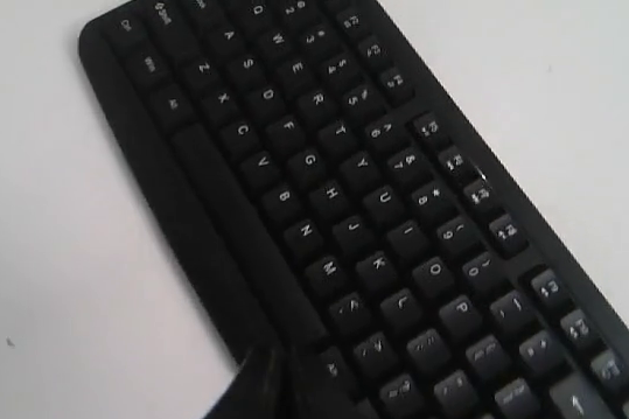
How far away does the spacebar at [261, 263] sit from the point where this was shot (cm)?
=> Approximately 24.4 centimetres.
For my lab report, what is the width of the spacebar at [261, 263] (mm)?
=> It's about 17 millimetres across.
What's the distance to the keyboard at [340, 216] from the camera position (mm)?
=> The keyboard at [340, 216] sits about 250 millimetres away.
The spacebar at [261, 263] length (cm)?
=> Estimated 11.4 centimetres.
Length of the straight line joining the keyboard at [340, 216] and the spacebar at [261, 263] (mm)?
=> About 40 millimetres, straight-line.
